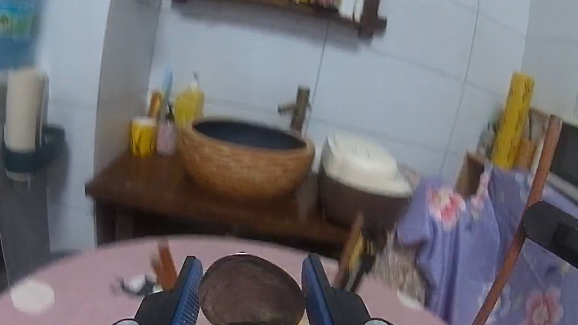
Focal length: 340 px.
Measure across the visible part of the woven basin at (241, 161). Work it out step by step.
Real size ≈ 35.1 cm
Edge pixels: (179, 147), (308, 174)
Size in the image = √((308 − 179)² + (174 − 147)²) = 132 px
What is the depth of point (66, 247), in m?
0.952
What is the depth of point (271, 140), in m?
1.092
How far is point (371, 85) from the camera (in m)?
1.160
